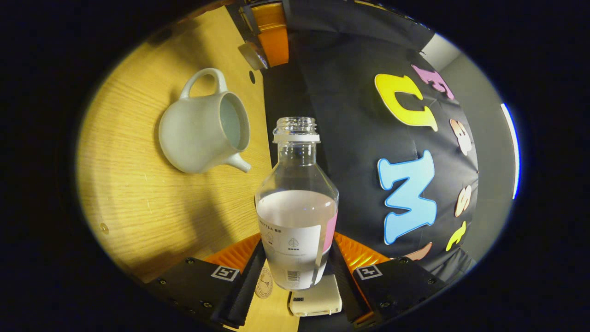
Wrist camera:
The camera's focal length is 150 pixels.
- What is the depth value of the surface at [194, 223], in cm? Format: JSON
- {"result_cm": 12.2}
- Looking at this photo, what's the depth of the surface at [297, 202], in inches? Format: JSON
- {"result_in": 3.2}
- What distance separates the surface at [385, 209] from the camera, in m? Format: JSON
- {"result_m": 0.427}
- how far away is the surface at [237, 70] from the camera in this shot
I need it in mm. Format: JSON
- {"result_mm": 290}
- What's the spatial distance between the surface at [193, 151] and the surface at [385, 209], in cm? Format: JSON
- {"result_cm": 54.5}
